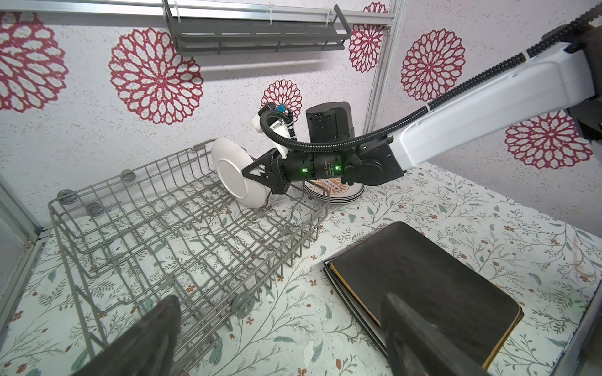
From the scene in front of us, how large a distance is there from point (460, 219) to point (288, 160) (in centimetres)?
48.4

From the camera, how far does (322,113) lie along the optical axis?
324 mm

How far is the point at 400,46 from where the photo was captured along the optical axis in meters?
0.805

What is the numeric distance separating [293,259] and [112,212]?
0.486 m

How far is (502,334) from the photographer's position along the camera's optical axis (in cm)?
28.5

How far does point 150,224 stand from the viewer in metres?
0.519

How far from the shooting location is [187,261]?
432 mm

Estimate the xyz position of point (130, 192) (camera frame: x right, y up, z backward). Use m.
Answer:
(-0.434, -0.017, -0.603)

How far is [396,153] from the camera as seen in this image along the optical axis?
306 millimetres

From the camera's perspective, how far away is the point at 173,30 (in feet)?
1.423

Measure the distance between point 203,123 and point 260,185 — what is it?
338 millimetres

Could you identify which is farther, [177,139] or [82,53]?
[177,139]

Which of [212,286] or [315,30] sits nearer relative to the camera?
[212,286]

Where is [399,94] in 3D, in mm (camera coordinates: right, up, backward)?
(476, 351, -856)

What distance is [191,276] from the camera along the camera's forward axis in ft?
1.332

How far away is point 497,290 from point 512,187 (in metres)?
0.491

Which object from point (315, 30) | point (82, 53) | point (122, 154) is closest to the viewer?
point (82, 53)

